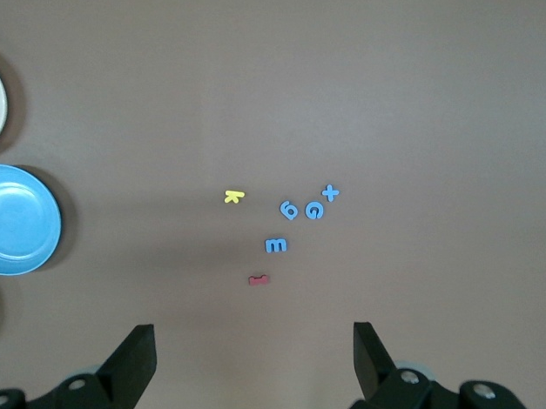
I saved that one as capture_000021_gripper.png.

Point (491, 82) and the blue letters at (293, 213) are 0.408 metres apart.
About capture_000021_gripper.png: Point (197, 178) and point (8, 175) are 0.326 metres apart.
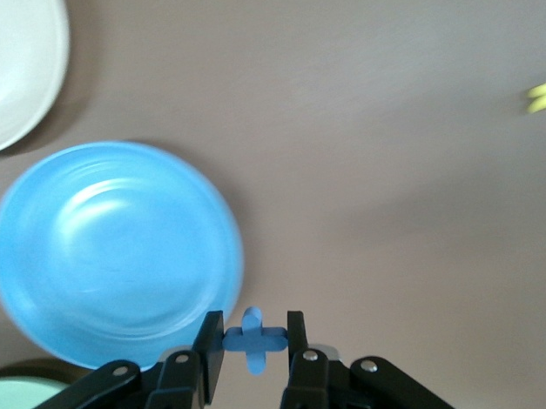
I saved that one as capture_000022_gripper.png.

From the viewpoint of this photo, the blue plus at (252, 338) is 0.143 metres away.
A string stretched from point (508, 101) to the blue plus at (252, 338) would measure 0.311 metres.
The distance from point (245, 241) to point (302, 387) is 0.214 metres.
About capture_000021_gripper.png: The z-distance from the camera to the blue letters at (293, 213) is 0.603 metres.
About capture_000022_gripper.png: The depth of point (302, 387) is 0.095 metres.
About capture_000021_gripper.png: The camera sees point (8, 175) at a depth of 0.586 metres.
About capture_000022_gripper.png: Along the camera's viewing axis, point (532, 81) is 0.299 metres out.
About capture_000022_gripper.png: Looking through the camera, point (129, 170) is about 0.277 metres away.
